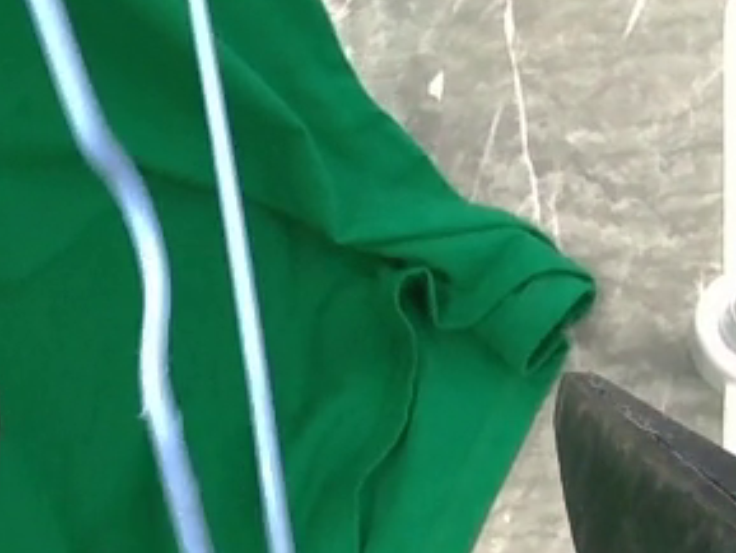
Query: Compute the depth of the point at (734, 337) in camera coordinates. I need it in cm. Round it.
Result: That's 45 cm.
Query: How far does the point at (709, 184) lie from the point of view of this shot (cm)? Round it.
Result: The depth is 52 cm.
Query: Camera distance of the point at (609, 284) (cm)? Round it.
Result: 51 cm or so.
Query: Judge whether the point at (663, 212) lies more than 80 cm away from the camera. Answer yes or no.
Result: no
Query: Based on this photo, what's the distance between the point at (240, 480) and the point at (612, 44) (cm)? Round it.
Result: It comes to 31 cm.
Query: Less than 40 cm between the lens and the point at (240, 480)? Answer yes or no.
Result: no
